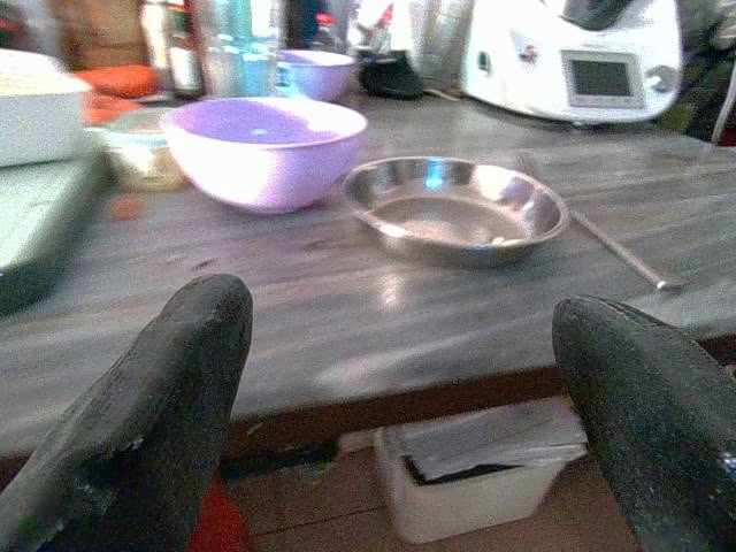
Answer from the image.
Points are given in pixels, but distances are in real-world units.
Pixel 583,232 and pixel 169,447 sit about 35.3 centimeters from each other.
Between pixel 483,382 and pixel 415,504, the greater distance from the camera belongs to pixel 415,504.
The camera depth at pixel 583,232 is 35.5 centimeters.
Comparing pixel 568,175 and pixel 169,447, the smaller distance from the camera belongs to pixel 169,447.
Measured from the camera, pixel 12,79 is 35.2 centimeters away.
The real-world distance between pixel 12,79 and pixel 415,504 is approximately 77.1 centimeters.
